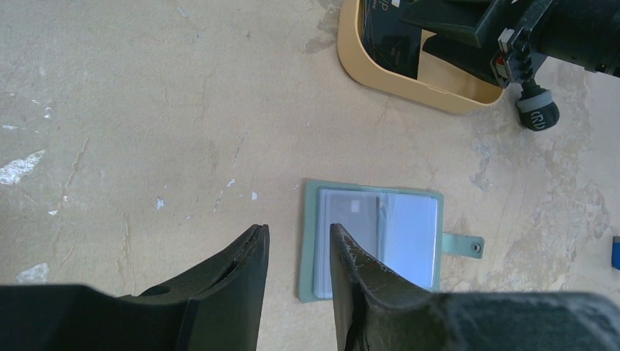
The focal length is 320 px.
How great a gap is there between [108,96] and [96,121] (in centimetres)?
2.0

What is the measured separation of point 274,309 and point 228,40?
227mm

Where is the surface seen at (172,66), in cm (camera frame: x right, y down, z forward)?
(-11.0, -8.7, 24.1)

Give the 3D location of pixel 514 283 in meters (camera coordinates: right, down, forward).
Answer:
(0.246, 0.129, 0.383)

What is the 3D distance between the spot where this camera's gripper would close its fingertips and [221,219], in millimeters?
121

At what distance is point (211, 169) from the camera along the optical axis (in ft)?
0.814

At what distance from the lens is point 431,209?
0.322 m

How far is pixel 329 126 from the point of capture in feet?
0.961

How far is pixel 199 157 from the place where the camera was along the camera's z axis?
9.65 inches

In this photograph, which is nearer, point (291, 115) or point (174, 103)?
point (174, 103)

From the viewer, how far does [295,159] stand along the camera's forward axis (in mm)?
278

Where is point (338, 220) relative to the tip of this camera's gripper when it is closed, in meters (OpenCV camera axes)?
(0.029, 0.012, 0.130)

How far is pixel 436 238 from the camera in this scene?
32.4cm

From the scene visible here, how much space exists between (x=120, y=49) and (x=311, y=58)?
0.154 m

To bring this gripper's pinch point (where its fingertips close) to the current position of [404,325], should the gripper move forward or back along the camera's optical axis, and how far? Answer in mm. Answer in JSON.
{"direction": "back", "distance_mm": 106}

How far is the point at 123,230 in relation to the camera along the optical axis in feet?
0.725

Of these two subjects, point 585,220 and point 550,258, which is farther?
point 585,220

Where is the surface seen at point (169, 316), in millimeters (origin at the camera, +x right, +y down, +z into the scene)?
(-21, 20, 45)

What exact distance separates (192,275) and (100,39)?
0.223 m

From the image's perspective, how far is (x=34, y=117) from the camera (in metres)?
0.205

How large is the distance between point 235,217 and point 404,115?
0.662 ft

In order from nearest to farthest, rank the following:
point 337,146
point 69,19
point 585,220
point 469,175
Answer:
1. point 69,19
2. point 337,146
3. point 469,175
4. point 585,220

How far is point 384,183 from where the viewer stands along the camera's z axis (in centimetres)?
31.4

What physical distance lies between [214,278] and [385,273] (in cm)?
4.6

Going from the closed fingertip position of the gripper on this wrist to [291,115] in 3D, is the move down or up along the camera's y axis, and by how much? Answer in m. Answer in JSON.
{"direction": "up", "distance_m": 0.080}

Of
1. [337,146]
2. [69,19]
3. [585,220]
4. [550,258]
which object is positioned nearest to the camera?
[69,19]

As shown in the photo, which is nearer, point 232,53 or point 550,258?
point 232,53
